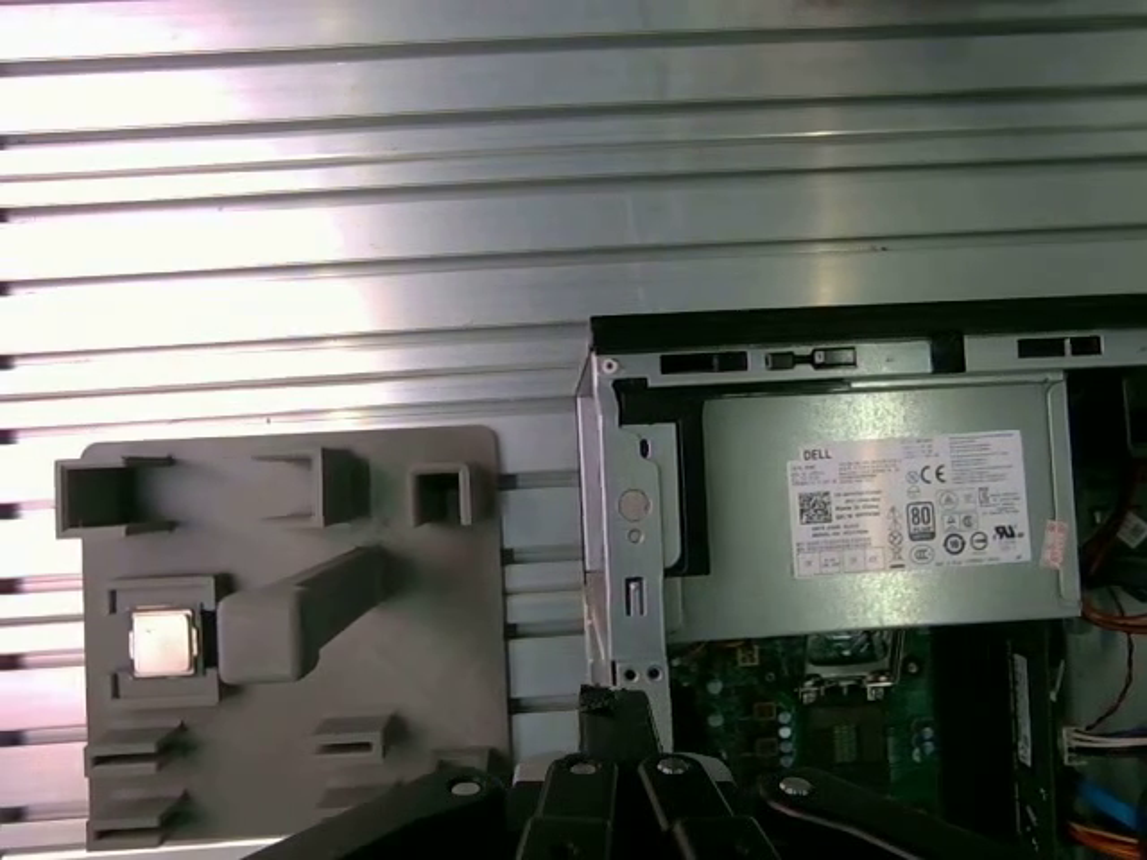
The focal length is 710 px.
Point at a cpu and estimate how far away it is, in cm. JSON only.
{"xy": [165, 642], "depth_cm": 35.4}
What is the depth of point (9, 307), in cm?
37.9
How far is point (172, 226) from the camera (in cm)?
38.3
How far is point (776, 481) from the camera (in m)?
0.224
